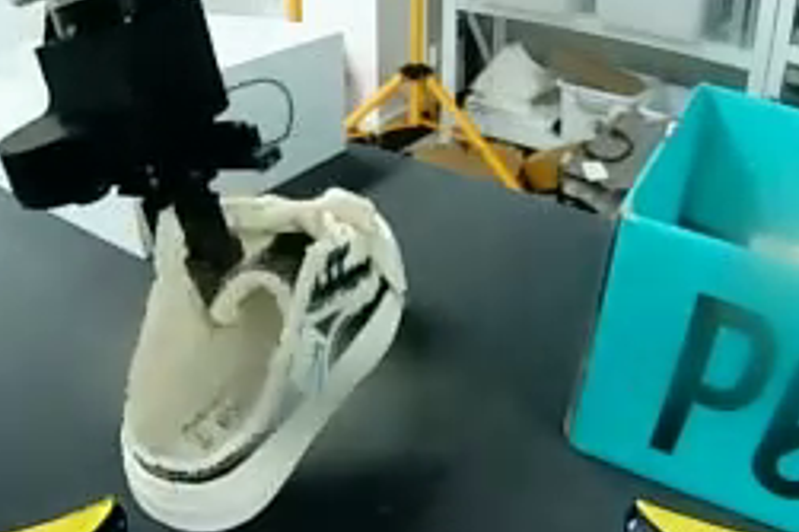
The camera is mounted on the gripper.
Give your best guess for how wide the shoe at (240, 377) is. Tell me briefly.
It measures about 116 mm.
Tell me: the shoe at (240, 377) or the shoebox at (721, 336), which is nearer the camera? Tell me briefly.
Looks like the shoebox.
